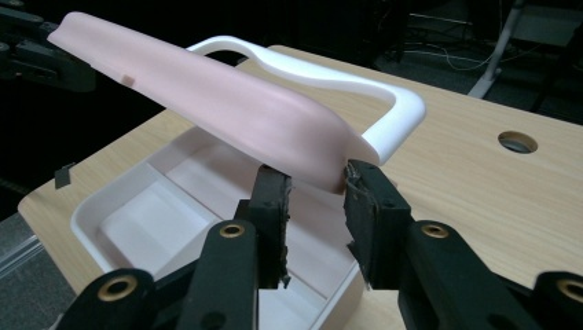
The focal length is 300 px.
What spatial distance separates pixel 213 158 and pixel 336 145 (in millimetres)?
237

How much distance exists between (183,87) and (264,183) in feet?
0.18

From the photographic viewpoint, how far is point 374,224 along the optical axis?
7.5 centimetres

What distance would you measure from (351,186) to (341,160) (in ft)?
0.04

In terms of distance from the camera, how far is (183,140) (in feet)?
1.01

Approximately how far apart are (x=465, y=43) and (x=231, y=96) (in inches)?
87.84

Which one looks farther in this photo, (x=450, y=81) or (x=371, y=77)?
(x=450, y=81)

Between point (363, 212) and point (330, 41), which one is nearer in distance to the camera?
point (363, 212)

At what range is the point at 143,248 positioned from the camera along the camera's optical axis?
0.25 m

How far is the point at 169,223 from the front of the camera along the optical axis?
0.26m

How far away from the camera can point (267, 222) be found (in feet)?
0.25

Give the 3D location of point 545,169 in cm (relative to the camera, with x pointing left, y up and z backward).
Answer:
(-33.7, -0.7, -39.3)

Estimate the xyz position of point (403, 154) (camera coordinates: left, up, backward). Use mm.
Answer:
(-164, 14, -436)

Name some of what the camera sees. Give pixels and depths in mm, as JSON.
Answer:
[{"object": "box", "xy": [88, 220], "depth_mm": 256}, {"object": "lid", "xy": [227, 103], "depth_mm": 99}]

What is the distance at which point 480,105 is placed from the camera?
502 millimetres

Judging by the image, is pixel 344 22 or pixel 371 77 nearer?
pixel 371 77

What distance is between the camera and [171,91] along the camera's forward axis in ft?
0.38

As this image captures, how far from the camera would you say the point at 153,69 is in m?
0.13
